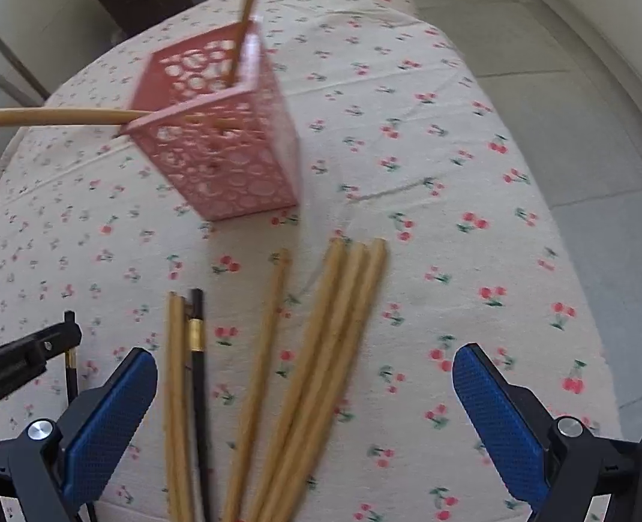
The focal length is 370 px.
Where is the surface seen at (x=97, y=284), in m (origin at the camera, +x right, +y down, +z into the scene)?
(-0.174, 0.019, 0.251)

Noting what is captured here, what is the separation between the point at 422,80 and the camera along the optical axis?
26.1cm

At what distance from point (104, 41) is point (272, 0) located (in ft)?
2.804

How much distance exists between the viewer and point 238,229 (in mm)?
240

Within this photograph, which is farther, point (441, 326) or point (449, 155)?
point (449, 155)

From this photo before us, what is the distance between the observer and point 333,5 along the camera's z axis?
324 mm

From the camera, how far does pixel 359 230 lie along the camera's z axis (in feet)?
0.721

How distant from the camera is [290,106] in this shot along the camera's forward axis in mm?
278

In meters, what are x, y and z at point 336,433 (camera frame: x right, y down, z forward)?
(0.008, 0.088, 0.175)

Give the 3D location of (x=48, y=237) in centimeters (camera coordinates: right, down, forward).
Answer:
(-26.7, -2.1, 29.2)

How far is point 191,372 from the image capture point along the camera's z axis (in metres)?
0.206

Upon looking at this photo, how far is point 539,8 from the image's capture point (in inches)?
25.73

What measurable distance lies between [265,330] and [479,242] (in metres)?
0.132

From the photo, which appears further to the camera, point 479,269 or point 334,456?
point 479,269

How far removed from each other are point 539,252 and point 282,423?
0.170 meters

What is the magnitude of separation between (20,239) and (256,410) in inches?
13.09

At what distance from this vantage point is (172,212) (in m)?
0.260

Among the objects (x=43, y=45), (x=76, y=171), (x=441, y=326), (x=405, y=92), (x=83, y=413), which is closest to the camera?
(x=83, y=413)

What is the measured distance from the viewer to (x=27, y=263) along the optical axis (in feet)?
0.939

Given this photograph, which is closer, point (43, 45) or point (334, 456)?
point (334, 456)

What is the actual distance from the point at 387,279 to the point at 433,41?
0.231 meters

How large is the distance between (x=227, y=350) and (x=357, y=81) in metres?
0.225

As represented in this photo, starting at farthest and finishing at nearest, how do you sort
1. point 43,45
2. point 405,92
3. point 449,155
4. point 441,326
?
point 43,45
point 405,92
point 449,155
point 441,326
